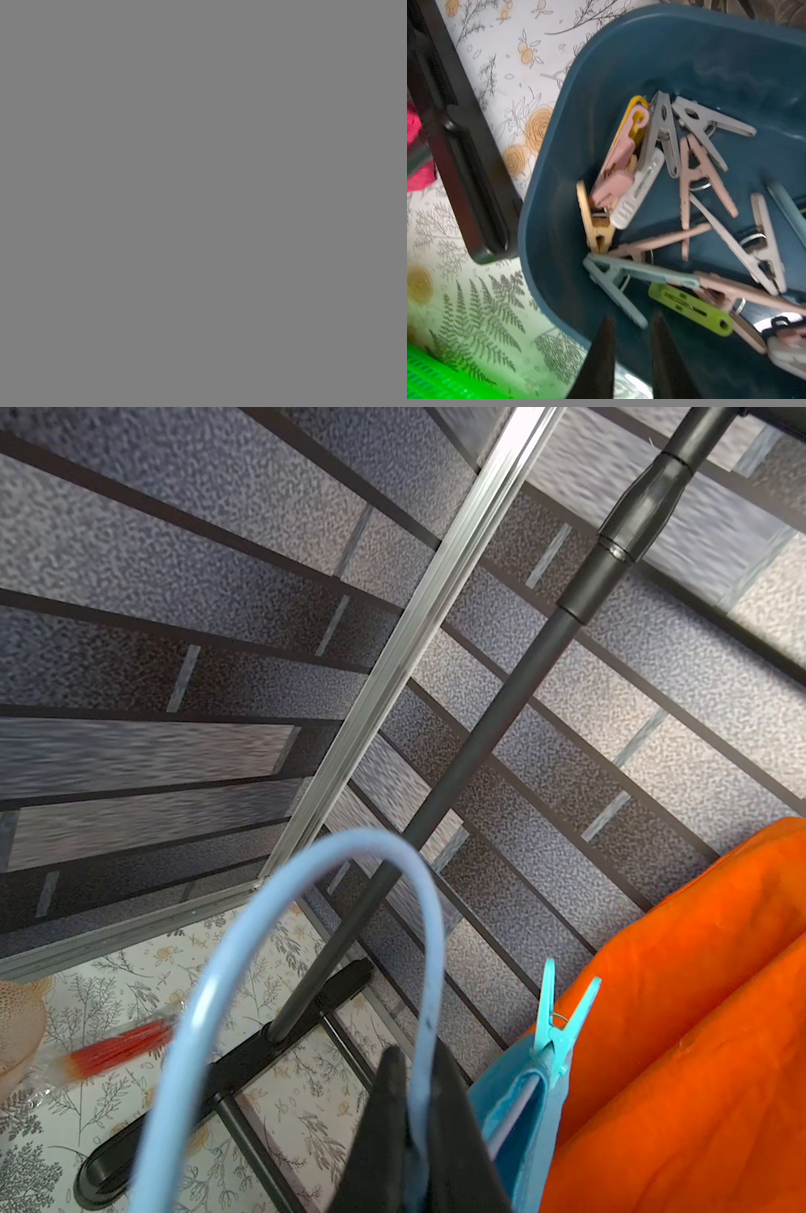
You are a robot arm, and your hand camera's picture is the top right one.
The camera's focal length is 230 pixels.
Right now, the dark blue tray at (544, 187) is 8.3 cm from the gripper tips.
